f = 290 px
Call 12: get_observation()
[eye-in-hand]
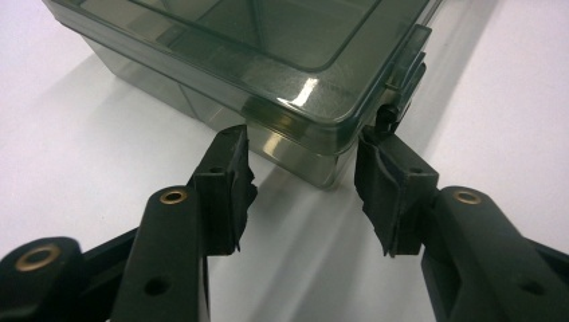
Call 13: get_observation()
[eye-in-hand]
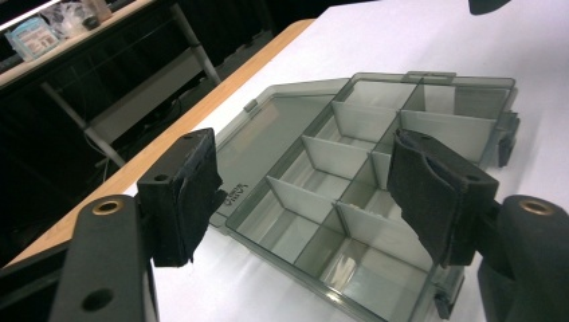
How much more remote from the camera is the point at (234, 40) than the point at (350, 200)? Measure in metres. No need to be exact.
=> 2.06 meters
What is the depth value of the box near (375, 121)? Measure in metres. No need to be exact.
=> 0.25 meters
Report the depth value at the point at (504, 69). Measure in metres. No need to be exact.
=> 0.28 meters
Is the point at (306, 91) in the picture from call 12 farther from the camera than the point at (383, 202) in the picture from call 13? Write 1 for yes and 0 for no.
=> 0
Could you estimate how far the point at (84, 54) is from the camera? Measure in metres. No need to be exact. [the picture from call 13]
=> 0.92 meters
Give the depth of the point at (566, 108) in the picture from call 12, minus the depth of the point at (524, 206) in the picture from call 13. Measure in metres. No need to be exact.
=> 0.05 meters
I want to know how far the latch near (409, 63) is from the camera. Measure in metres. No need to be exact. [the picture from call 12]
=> 0.09 meters
